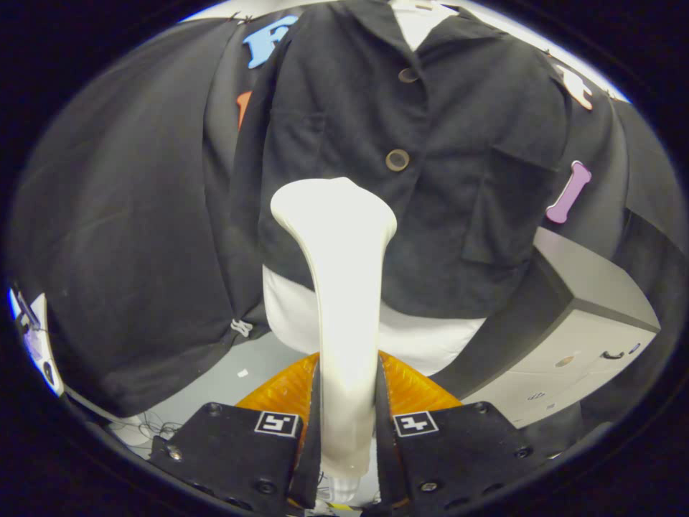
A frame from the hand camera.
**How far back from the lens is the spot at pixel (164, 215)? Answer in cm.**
about 65.6 centimetres

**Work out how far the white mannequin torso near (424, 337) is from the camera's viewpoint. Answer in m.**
about 0.299 metres

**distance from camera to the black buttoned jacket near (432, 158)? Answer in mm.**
about 202 millimetres

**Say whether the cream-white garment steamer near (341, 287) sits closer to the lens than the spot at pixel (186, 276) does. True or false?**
true

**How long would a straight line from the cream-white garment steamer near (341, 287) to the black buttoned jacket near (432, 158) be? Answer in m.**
about 0.179 metres

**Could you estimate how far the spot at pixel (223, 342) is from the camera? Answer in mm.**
about 1285 millimetres

